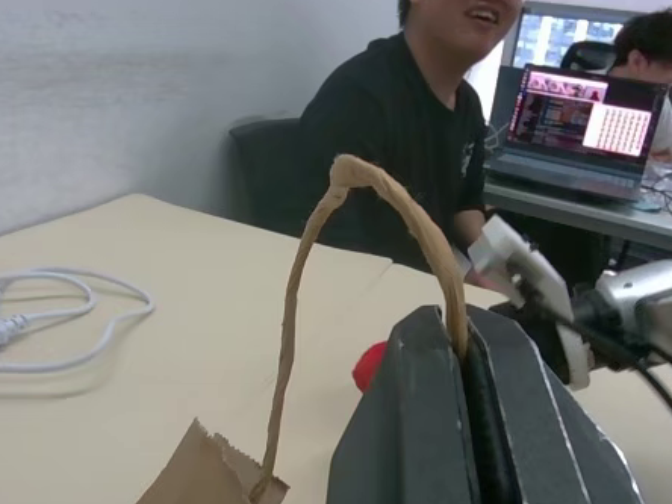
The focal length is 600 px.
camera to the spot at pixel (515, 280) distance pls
Maybe 33.5 cm.

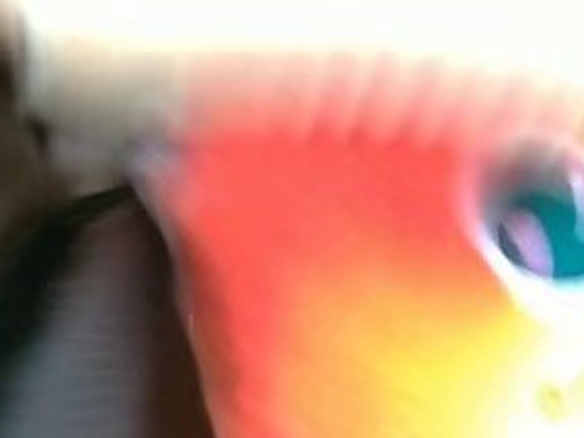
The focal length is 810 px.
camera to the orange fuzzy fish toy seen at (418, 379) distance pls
Maybe 8.1 cm.

